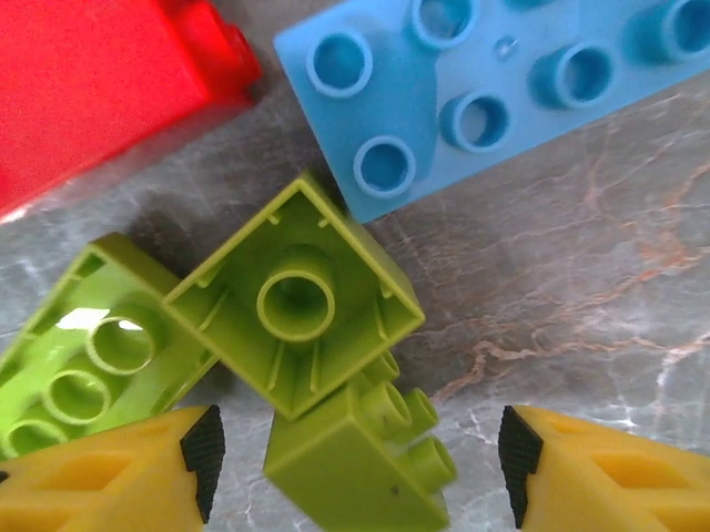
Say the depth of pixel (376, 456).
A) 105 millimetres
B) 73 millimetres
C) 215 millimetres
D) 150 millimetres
B
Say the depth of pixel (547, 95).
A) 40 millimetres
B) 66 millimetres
B
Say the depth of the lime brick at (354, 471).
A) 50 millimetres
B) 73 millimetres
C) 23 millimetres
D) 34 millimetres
B
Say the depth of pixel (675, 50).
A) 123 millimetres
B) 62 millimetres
B
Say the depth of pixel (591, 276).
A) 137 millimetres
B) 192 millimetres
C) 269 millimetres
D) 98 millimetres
D
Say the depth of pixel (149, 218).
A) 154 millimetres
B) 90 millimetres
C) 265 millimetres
B
